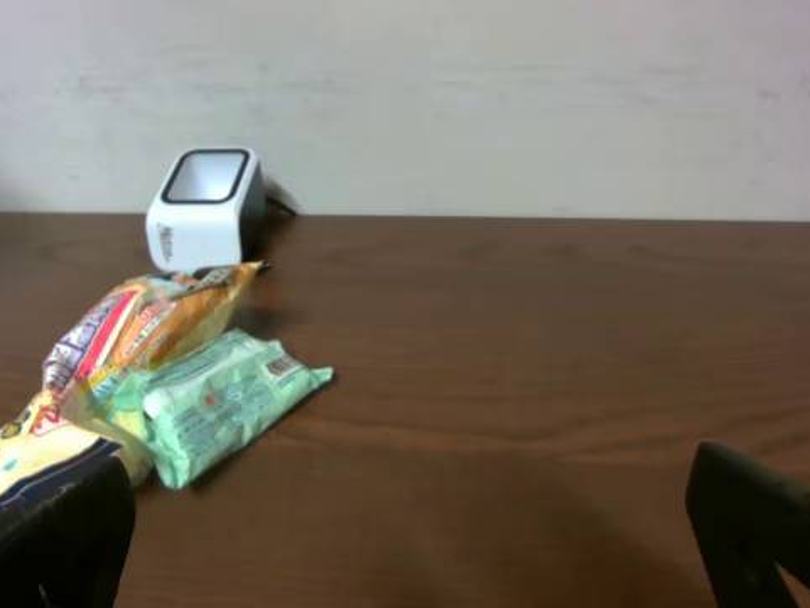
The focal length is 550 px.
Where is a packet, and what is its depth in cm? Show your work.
Pixel: (218, 396)
Edge pixels: (196, 349), (254, 436)
Size in the image = √((254 - 196)² + (436 - 349)²) = 105 px
True size ≈ 6.6 cm
Distance from the camera = focal length · true size / size in the image = 550 · 6.6 / 105 = 34.6 cm
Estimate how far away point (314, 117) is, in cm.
56.9
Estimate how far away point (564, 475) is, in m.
0.30
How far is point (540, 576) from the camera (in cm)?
24.9
